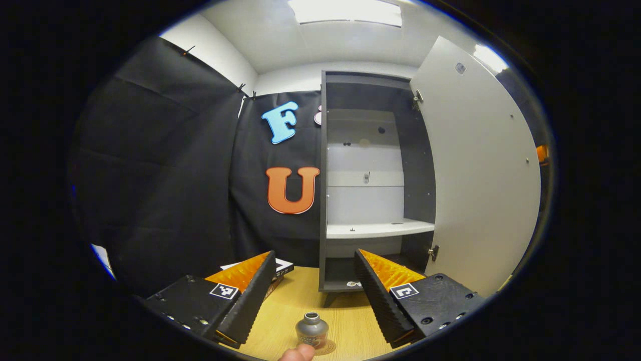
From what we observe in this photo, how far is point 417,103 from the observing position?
0.426 m

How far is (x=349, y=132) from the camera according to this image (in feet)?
2.245

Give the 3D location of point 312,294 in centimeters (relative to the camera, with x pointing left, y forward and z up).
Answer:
(2.5, 47.0, -48.0)

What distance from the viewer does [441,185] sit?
357 millimetres

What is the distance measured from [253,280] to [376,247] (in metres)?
0.634

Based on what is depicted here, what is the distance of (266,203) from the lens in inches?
32.87

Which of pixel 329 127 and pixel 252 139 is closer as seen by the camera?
pixel 329 127

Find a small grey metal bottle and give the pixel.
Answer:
[311,329]

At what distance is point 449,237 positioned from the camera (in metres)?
0.291

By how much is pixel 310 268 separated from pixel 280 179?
570 mm

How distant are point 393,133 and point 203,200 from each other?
1022 millimetres

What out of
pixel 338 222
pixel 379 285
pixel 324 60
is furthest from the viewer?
pixel 324 60

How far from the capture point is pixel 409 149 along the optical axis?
1.856 ft

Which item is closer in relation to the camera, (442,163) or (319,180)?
(442,163)

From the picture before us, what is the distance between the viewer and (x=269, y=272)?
0.379 feet

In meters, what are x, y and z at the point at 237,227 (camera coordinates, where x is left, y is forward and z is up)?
(0.483, 0.821, -0.303)

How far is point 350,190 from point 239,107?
991 mm

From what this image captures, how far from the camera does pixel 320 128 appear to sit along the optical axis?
93.9 cm
